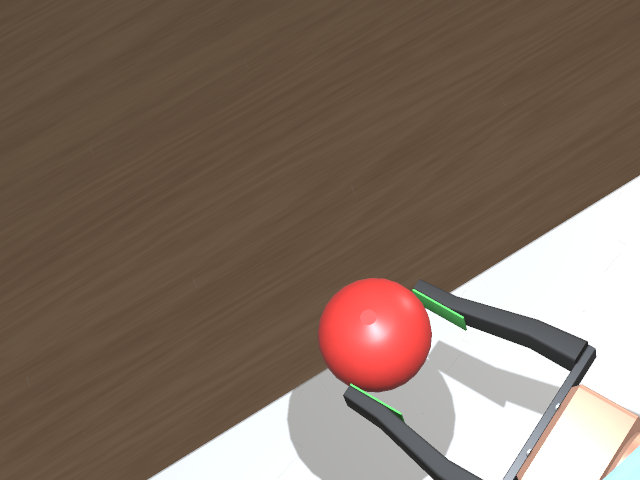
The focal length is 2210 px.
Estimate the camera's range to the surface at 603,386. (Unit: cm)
169
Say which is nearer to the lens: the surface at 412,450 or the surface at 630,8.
surface at 412,450
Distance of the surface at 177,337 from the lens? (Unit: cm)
261
